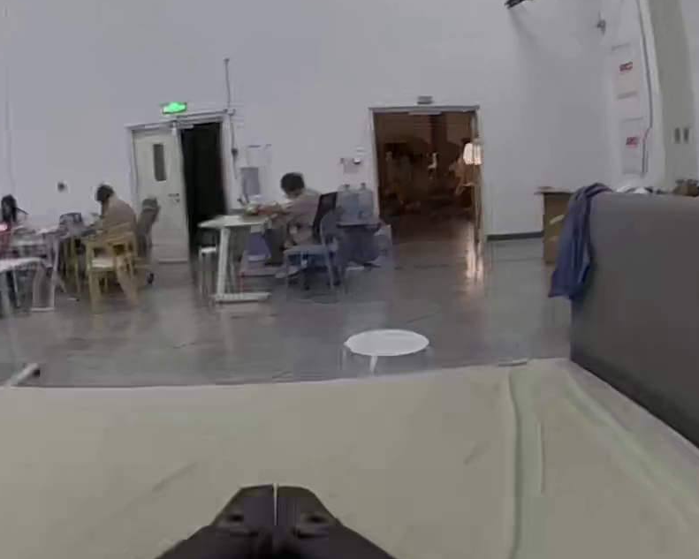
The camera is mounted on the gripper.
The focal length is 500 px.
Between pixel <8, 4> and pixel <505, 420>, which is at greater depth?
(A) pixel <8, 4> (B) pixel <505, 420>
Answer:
A
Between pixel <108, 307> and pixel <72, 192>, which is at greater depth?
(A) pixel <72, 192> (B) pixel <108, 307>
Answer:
A
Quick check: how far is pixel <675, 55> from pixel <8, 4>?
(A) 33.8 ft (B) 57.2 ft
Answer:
A
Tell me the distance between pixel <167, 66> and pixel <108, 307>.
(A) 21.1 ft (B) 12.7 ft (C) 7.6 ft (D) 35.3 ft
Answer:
B
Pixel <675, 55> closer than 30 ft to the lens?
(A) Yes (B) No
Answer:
A
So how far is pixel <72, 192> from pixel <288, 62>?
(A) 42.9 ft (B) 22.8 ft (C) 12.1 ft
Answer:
C
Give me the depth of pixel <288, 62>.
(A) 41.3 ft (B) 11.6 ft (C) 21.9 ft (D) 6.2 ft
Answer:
C
